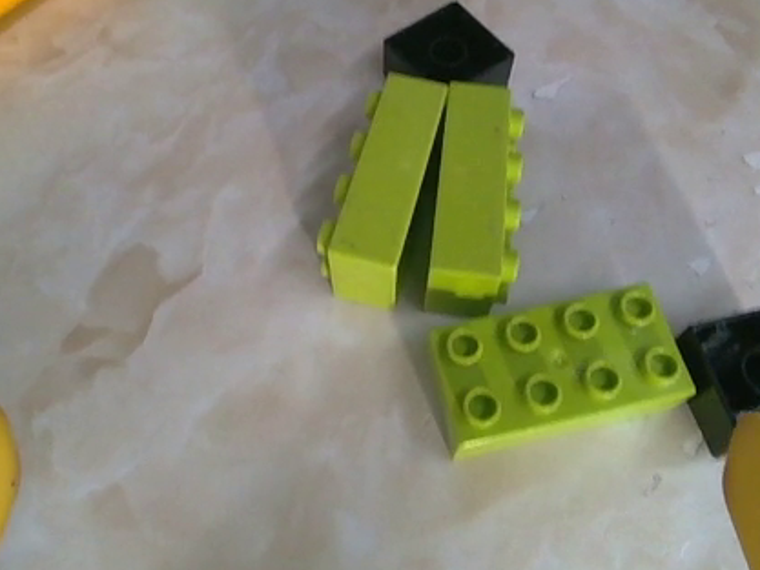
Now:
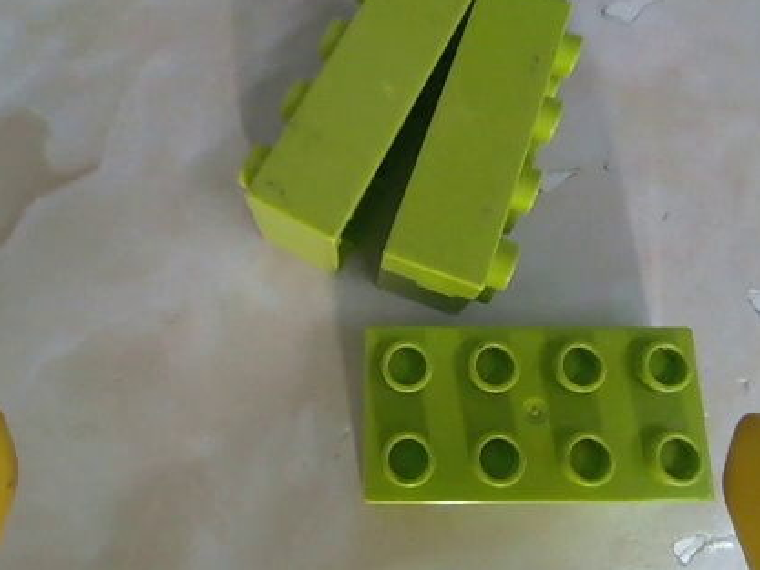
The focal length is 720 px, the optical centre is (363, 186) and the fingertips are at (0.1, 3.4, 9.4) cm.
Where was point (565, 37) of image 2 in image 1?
[512, 112]
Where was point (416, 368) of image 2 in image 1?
[471, 346]
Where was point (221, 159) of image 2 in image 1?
[290, 248]
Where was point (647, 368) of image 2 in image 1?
[626, 312]
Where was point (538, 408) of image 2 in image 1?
[560, 357]
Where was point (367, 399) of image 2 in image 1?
[442, 377]
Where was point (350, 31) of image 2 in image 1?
[370, 136]
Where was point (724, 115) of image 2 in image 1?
[633, 147]
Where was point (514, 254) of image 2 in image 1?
[516, 256]
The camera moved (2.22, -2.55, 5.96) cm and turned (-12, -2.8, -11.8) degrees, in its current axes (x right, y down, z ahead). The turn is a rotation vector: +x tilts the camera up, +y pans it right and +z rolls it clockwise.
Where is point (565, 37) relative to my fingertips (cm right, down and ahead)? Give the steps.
In image 1: (512, 112)
Lens distortion: small
Corrected for the turn = (512, 112) rotated by (12, 2.8, 11.8) degrees = (585, -9)
Disparity in y = -9 - 37 = -46 px
Pixels from centre = -9 - 186 = -195 px
Depth = (focal length · move down - pixels from centre · move ahead) / disparity = (720 · (-2.55) - (-195) · 5.96) / (-46) = (-1836 - (-1162.2)) / (-46) = -673.8 / (-46) = 14.6 cm
Right of the camera = (x - centre x) · depth / focal length = (565 - 363) · 14.6 / 720 = 4.1 cm
Down from the camera = (y - centre y) · depth / focal length = (37 - 186) · 14.6 / 720 = -3.0 cm
Offset = (right, down, depth) - fingertips = (4.1, -3.0, 14.6) - (0.1, 3.4, 9.4) = (4.0, -6.4, 5.2) cm
Is that point where the fingertips would close? no
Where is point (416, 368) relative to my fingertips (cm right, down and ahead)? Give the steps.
In image 1: (471, 346)
Lens distortion: small
Corrected for the turn = (471, 346) rotated by (12, 2.8, 11.8) degrees = (485, 216)
Disparity in y = 216 - 368 = -152 px
Pixels from centre = 216 - 186 = 30 px
Depth = (focal length · move down - pixels from centre · move ahead) / disparity = (720 · (-2.55) - 30 · 5.96) / (-152) = (-1836 - 178.8) / (-152) = -2014.8 / (-152) = 13.3 cm
Right of the camera = (x - centre x) · depth / focal length = (416 - 363) · 13.3 / 720 = 1.0 cm
Down from the camera = (y - centre y) · depth / focal length = (368 - 186) · 13.3 / 720 = 3.4 cm
Offset = (right, down, depth) - fingertips = (1.0, 3.4, 13.3) - (0.1, 3.4, 9.4) = (0.9, 0.0, 3.9) cm
Is that point where the fingertips would close? no
